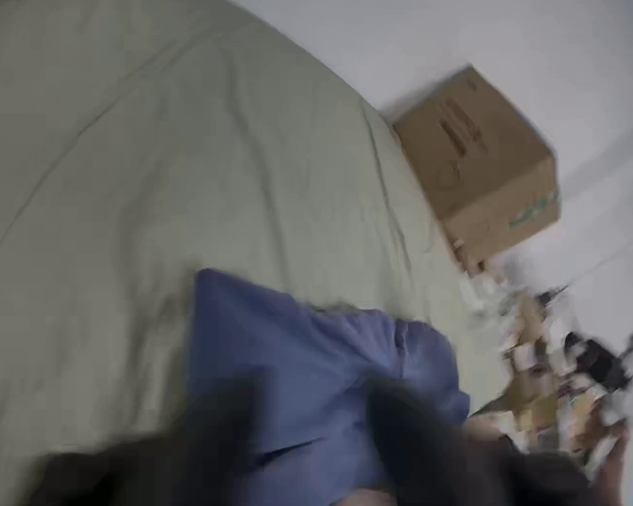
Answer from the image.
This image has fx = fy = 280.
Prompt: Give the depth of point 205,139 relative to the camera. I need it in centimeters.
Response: 26.4

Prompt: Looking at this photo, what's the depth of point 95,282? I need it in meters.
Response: 0.135

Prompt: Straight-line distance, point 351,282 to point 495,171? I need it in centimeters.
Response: 85.0

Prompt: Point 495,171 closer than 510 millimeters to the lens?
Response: No

